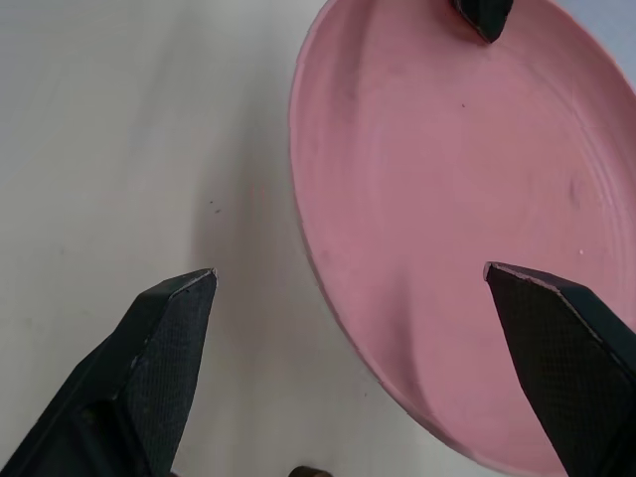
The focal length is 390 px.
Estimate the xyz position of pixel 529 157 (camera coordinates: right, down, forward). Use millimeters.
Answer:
(102, -38, 184)

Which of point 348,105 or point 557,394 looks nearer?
point 557,394

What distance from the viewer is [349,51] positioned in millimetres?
146

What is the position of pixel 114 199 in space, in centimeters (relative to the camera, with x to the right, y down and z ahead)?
(-10.1, -2.0, 19.9)

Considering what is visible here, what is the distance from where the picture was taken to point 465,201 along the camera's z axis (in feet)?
0.529

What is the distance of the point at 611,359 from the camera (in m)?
0.062

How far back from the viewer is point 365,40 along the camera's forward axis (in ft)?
0.498

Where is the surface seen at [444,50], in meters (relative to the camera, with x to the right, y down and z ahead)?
(0.059, -0.085, 0.175)

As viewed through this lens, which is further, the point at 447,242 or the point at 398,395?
the point at 447,242

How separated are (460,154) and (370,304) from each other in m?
0.086

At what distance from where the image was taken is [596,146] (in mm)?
196

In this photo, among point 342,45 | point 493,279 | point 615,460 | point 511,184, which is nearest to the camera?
point 615,460

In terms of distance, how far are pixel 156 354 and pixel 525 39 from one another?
217mm

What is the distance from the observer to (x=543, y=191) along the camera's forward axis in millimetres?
182

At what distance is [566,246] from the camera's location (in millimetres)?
177

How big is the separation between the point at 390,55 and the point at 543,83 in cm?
9.2

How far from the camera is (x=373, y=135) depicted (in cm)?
15.1

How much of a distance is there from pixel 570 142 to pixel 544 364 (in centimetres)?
16.1

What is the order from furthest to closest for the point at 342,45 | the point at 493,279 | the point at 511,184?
the point at 511,184
the point at 342,45
the point at 493,279

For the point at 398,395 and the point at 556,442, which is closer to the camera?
the point at 556,442

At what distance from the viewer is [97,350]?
0.212 ft

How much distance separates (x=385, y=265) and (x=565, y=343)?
0.219 feet

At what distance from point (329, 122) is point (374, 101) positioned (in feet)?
0.094
